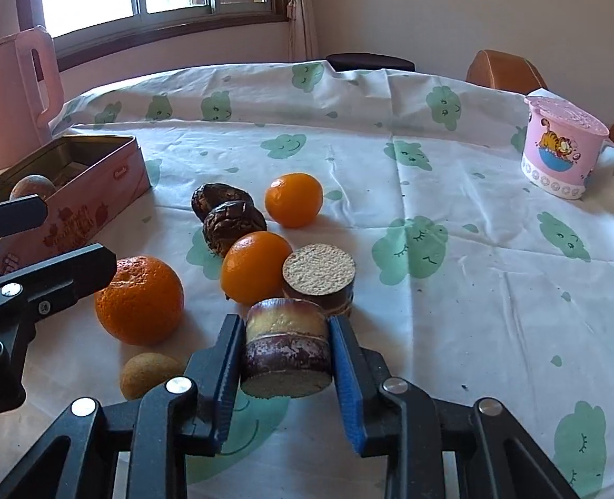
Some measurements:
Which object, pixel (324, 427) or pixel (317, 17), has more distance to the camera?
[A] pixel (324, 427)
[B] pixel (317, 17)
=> B
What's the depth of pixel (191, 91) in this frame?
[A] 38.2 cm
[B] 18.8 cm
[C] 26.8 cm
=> A
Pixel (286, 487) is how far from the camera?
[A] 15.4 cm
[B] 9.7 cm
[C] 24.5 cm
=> B
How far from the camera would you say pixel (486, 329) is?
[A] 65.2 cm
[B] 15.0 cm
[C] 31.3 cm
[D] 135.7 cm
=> B
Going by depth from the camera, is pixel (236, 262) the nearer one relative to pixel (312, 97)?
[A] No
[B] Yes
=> B
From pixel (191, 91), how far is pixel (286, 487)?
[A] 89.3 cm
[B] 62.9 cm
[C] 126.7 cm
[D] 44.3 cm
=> D
